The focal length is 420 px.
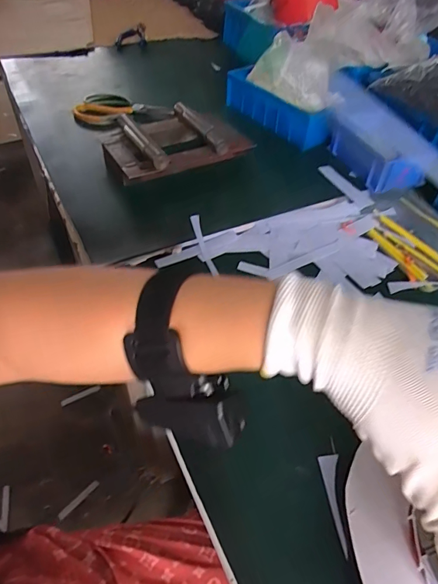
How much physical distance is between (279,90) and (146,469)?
0.91 meters

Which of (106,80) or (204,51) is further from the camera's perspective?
(204,51)

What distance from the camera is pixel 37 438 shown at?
116.4 cm

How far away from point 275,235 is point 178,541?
1.287 feet

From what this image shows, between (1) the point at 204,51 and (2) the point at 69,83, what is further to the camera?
(1) the point at 204,51

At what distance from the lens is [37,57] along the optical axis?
89.8 cm

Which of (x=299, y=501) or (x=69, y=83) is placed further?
(x=69, y=83)

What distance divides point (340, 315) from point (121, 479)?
102.1 centimetres

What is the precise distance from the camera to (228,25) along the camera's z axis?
2.944ft

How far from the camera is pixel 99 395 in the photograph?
3.817 feet

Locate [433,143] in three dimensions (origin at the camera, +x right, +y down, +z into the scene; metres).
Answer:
(0.305, -0.211, 0.599)

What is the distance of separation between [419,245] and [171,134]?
398mm

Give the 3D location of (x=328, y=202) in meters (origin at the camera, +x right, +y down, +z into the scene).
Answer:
(0.151, -0.123, 0.581)

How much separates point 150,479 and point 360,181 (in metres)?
0.86

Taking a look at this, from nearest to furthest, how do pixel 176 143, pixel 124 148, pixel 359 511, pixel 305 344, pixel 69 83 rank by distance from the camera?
pixel 305 344
pixel 359 511
pixel 124 148
pixel 176 143
pixel 69 83

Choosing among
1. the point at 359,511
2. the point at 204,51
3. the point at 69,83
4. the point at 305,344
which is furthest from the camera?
the point at 204,51

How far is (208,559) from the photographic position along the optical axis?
49.7 centimetres

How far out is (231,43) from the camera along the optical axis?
0.90 metres

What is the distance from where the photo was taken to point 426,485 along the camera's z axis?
0.574 feet

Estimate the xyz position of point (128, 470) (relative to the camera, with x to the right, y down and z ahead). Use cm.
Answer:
(-23.0, 45.3, 106.4)

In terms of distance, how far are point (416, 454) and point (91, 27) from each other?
4.213 feet

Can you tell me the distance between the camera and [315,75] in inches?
26.48

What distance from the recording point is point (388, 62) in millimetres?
704
